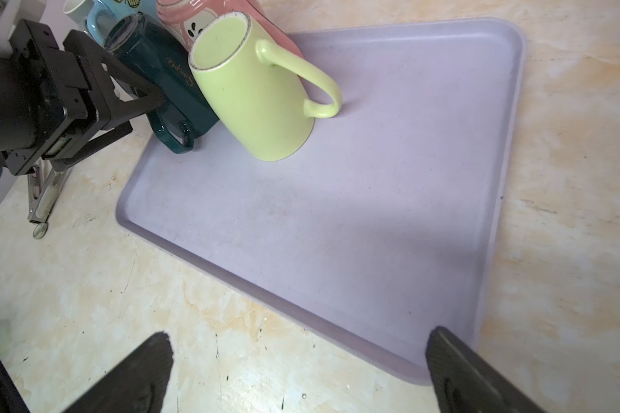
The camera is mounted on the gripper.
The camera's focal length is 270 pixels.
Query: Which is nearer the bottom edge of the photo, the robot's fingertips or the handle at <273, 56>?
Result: the robot's fingertips
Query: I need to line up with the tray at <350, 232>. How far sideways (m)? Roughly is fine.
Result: 0.04 m to the right
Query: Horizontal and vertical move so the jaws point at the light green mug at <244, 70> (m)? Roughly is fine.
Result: 0.04 m to the left / 0.08 m up
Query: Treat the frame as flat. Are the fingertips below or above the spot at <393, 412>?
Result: above
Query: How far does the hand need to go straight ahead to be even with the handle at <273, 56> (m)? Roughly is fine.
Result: approx. 0.15 m
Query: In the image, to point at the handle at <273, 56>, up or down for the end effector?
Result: up
